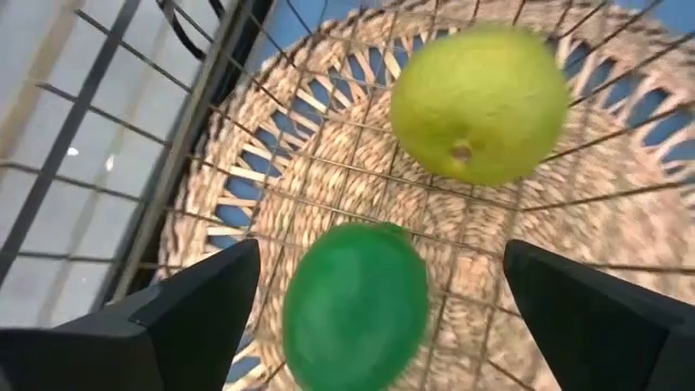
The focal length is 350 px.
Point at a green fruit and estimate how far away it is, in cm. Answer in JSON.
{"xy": [353, 304], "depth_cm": 15.1}
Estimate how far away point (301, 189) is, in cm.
22.4
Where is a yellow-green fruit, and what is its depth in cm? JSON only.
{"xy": [478, 103], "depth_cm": 15.0}
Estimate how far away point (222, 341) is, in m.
0.083
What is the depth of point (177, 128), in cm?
24.4
